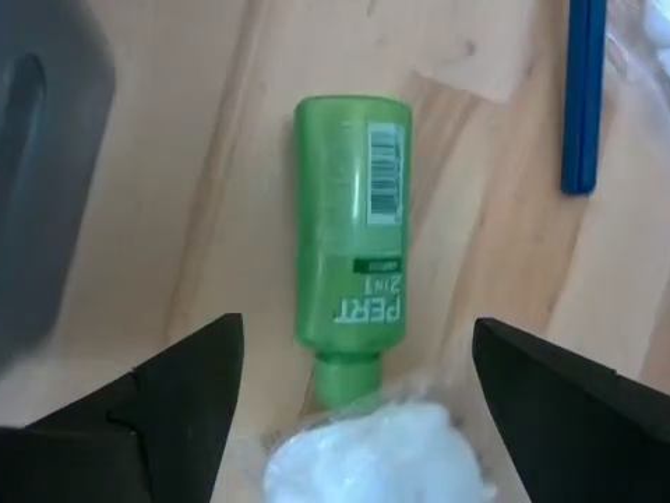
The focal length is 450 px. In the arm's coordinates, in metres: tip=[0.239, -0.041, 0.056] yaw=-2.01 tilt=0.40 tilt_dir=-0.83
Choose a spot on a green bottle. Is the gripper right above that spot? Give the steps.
Green bottle: at (349, 239)
Where the gripper would land: (337, 320)
Gap right in the picture ≈ 0.004 m
Gap up in the picture ≈ 0.025 m
Picture right, in the arm's axes = (cos(yaw), sin(yaw)) = (cos(-2.01), sin(-2.01)) = (-0.425, -0.905)
Picture up, in the arm's axes = (-sin(yaw), cos(yaw)) = (0.905, -0.425)
Move = gap right · picture right + gap up · picture up = 0.004 · (-0.425, -0.905) + 0.025 · (0.905, -0.425) = (0.021, -0.014) m
Target = tip + move = (0.239, -0.041) + (0.021, -0.014) = (0.260, -0.055) m
Distance to move = √(0.021² + (-0.014)²) = 0.025 m
Lined up (within 0.02 m)? 0.025 ≥ 0.02, so no
